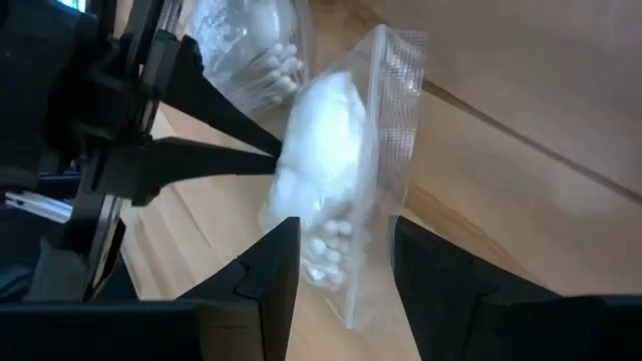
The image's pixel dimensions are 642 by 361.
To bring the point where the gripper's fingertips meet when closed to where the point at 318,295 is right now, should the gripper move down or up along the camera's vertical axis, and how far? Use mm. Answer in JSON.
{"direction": "down", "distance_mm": 43}

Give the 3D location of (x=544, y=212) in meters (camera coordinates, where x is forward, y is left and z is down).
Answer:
(0.102, -0.071, 0.010)

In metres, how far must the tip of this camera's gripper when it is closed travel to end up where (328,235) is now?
0.019

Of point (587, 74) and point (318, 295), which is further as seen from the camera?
point (318, 295)

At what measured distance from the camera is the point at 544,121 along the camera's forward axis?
0.332 feet

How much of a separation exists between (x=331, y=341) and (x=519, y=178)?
121 millimetres

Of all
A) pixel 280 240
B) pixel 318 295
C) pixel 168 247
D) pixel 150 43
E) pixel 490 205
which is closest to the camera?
pixel 280 240

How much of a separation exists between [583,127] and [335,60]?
0.104 metres

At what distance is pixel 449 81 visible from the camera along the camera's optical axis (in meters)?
0.121

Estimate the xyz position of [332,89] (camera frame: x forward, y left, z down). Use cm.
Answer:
(12.4, -0.5, -3.4)

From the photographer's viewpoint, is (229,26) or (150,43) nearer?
(150,43)

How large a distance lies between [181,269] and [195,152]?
0.190 metres

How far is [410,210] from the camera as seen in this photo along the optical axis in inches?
5.31

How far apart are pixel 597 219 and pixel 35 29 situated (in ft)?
0.537

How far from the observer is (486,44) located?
0.112 metres

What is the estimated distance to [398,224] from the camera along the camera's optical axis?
9.9 centimetres

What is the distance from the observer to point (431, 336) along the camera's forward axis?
0.077 metres

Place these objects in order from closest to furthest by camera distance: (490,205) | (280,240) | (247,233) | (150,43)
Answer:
(280,240) → (490,205) → (150,43) → (247,233)

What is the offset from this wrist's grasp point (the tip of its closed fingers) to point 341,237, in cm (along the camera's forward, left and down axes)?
(1.6, 0.2, 0.3)

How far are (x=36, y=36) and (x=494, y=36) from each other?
0.451 feet

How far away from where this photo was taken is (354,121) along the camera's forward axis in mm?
118

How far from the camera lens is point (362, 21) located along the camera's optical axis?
0.484 feet

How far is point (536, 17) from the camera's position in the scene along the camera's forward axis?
10.1cm

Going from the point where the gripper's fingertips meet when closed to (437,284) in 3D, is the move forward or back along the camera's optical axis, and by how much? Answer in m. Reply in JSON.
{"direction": "back", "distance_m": 0.036}

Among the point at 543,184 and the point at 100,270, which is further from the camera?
the point at 100,270

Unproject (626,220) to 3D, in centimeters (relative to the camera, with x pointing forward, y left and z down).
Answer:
(8.9, -8.4, 1.1)

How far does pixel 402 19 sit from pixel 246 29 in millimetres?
83
